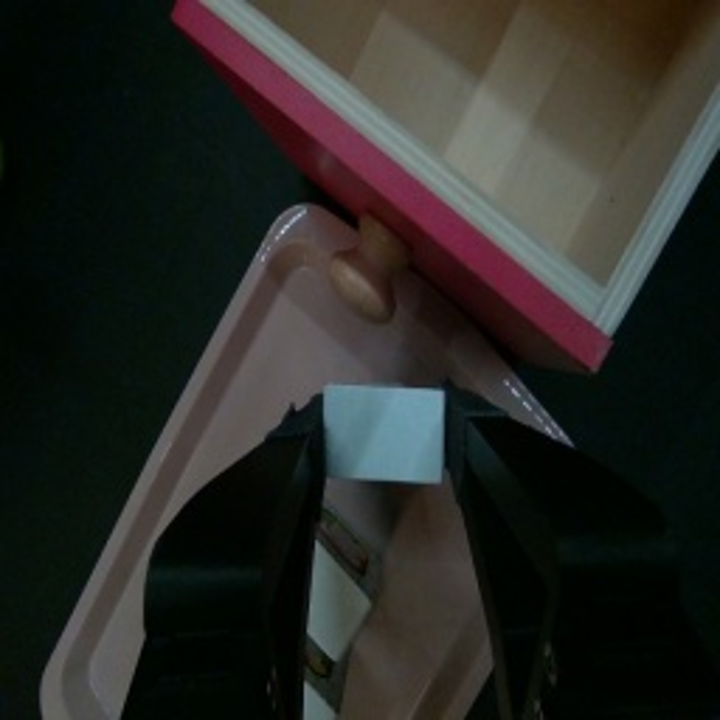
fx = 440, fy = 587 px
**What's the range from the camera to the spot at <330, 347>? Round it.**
~7 in

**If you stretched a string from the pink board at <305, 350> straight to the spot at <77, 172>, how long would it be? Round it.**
~5 in

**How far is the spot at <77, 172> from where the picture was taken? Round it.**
~8 in

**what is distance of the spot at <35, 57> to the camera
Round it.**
~8 in

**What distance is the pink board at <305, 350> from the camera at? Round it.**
~7 in

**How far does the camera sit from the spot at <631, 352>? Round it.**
~7 in

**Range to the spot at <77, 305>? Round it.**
~8 in

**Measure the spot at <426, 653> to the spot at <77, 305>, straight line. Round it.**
~8 in

